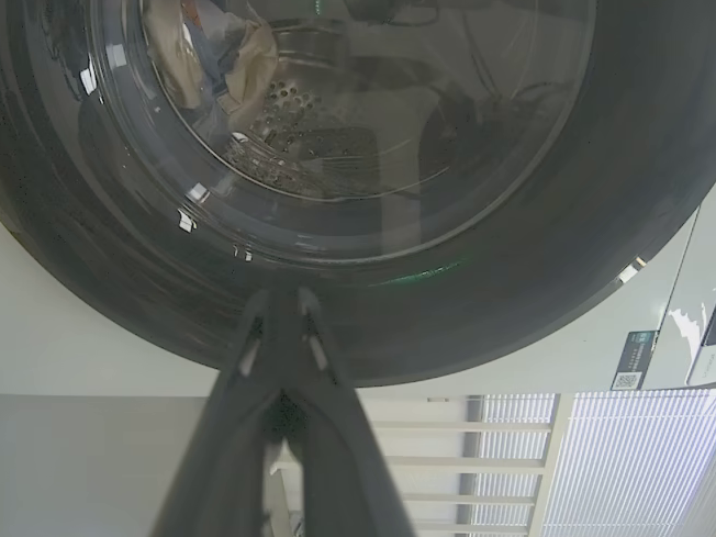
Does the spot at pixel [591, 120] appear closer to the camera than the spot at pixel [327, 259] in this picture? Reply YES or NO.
YES.
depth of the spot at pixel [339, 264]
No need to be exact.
36 cm.
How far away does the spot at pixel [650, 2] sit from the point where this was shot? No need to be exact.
27 cm.
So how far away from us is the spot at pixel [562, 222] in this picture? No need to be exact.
33 cm.
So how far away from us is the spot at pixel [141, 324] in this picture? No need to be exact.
36 cm.
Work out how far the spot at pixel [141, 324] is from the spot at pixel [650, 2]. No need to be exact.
35 cm.
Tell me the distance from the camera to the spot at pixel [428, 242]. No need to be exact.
35 cm.
